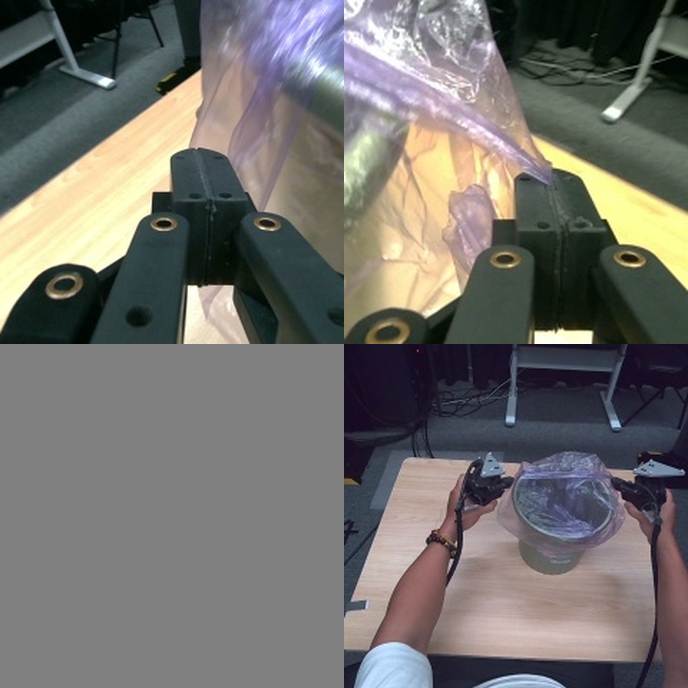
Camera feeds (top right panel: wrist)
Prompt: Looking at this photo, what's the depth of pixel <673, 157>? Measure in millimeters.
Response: 1495 mm.

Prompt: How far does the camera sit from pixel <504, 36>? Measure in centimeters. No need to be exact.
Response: 167 cm.

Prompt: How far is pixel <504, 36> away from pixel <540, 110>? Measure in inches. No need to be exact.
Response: 15 in.

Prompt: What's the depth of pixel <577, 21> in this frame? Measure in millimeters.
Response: 1973 mm.

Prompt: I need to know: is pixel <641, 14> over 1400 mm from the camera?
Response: Yes.

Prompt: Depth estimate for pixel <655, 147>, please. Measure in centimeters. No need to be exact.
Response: 153 cm.

